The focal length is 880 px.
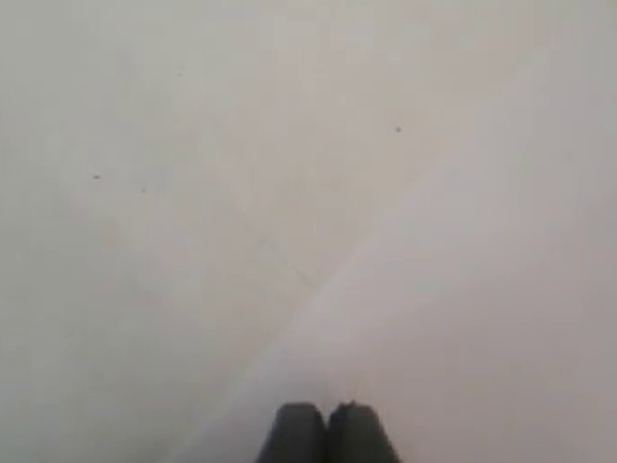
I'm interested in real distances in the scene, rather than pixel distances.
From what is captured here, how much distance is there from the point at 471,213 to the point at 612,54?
7.1 centimetres

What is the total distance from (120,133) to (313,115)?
36mm

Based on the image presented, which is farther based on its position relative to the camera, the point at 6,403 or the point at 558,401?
the point at 558,401

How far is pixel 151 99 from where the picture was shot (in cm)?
14.2

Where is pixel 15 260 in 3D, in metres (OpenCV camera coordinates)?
(-0.040, 0.004, 0.119)

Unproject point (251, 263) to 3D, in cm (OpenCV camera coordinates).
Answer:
(-0.9, 0.5, 13.4)

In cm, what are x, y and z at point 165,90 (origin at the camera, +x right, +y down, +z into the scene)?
(-2.3, -2.3, 14.4)

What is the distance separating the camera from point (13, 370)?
11.2 cm

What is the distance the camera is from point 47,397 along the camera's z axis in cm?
11.2

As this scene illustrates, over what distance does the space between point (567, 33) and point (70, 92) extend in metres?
0.118

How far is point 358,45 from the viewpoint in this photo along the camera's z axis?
169 millimetres

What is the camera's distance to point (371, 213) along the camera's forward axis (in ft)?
0.491

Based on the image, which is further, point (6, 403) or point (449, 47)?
point (449, 47)

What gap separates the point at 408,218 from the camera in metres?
0.153

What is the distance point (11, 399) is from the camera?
110 millimetres

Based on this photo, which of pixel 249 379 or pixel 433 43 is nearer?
pixel 249 379

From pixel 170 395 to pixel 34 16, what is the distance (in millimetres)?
65

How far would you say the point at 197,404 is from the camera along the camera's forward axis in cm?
12.0

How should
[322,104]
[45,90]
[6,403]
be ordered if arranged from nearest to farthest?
[6,403], [45,90], [322,104]

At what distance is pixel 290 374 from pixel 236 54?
0.059 metres

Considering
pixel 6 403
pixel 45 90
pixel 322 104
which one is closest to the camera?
pixel 6 403

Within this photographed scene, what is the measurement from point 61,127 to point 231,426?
0.169 ft

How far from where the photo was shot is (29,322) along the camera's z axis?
11.6 cm
